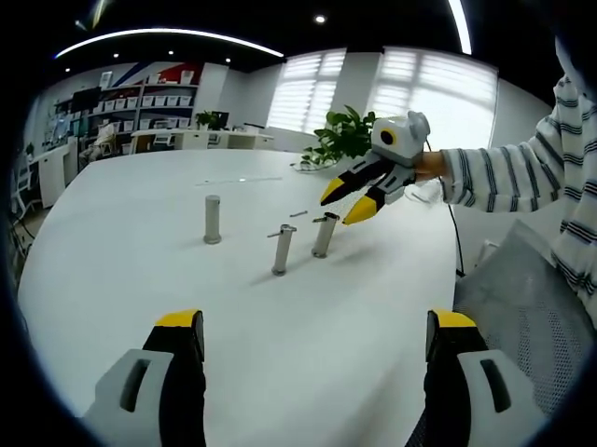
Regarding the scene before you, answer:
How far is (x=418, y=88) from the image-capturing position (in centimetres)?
187.5

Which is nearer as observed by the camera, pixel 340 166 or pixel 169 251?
pixel 169 251

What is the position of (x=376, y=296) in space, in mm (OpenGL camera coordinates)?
(84, -91, -237)

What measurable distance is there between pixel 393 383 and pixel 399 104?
2.900 metres

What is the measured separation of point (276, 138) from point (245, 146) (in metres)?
0.815

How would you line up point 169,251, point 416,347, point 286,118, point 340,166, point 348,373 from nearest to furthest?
point 348,373
point 416,347
point 169,251
point 340,166
point 286,118

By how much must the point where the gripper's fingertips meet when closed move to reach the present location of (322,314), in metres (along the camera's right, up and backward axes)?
(0.007, -0.034, -0.079)

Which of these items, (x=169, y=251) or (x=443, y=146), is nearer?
(x=169, y=251)

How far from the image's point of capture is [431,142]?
6.468 feet

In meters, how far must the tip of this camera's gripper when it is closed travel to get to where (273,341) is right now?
0.067

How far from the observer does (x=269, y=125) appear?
389.8 centimetres

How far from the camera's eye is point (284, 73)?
11.137 feet

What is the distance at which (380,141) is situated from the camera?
0.265 metres

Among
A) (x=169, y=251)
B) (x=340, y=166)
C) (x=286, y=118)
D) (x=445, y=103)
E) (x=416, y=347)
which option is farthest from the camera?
(x=286, y=118)

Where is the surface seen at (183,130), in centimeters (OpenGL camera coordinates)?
(-189.4, 142.0, -220.7)

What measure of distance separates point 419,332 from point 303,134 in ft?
11.725

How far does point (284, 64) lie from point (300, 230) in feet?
15.864

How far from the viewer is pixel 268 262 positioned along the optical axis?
0.251 m

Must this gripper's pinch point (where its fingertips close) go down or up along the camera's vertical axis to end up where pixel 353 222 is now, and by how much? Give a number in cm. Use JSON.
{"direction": "up", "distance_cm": 6.5}

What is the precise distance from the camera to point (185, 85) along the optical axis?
3.048 meters

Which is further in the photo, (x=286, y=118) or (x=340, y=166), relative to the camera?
(x=286, y=118)

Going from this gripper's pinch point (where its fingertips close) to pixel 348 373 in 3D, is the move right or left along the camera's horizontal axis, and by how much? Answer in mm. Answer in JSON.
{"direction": "right", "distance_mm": 28}

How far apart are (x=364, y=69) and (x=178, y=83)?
4.118 metres

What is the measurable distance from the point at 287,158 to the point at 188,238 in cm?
93.5

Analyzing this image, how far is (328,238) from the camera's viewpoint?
281 mm

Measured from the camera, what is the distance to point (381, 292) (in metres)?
0.245

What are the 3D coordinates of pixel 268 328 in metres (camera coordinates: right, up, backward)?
(-0.040, -0.094, -0.163)
